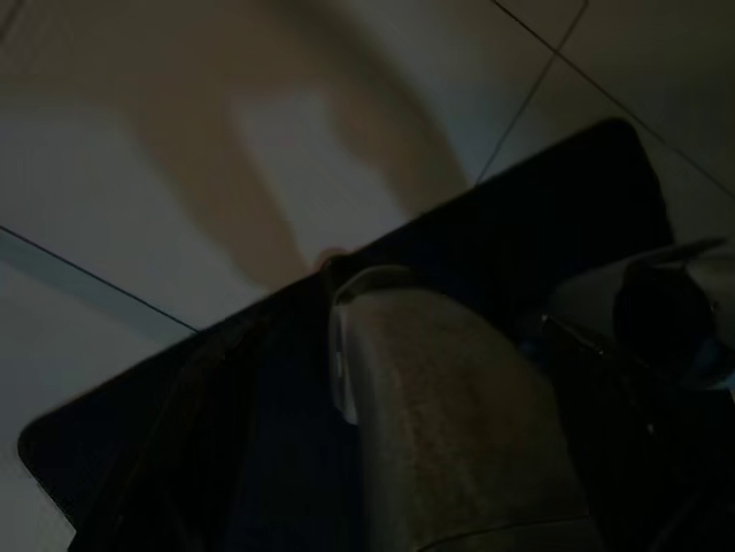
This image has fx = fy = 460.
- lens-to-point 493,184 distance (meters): 0.561
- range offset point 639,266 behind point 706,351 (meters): 0.052
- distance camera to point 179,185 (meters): 0.492
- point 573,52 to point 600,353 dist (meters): 0.580
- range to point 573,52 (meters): 0.549
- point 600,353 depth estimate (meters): 0.088
